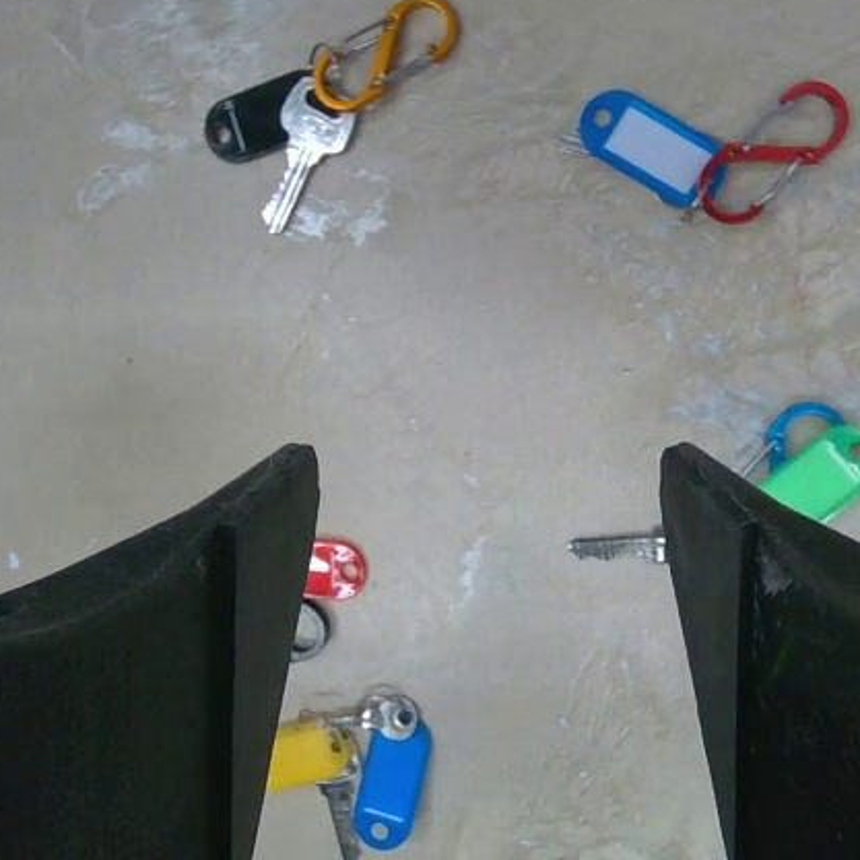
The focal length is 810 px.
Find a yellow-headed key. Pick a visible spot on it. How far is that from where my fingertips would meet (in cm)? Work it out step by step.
Where the fingertips would meet: pixel (488, 462), depth ≈ 15.0 cm
Yellow-headed key: pixel (312, 751), depth ≈ 29.5 cm
Ahead = object depth - fingertip depth = 29.5 - 15.0 = 14.5 cm
Right of the fingertips ≈ -6.5 cm
Down from the fingertips ≈ 12.2 cm
Distance = √(ahead² + right² + down²) = √(14.5² + (-6.5)² + 12.2²) = 20.0 cm
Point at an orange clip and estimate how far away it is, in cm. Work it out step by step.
Position in the image: (386, 29)
Edge pixels: (313, 92), (456, 14)
Apparent size = √((456 - 313)² + (92 - 14)²) = 163 px
True size ≈ 5.3 cm
Depth = focal length × true size / apparent size = 810 × 5.3 / 163 = 26.3 cm
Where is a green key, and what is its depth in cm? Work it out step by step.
Position in the image: (836, 469)
Edge pixels: (807, 448), (850, 503)
Apparent size = √((850 - 807)² + (503 - 448)²) = 70 px
True size ≈ 2.1 cm
Depth = focal length × true size / apparent size = 810 × 2.1 / 70 = 24.3 cm
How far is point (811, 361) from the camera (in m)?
0.251
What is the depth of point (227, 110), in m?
0.278
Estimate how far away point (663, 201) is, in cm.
25.5
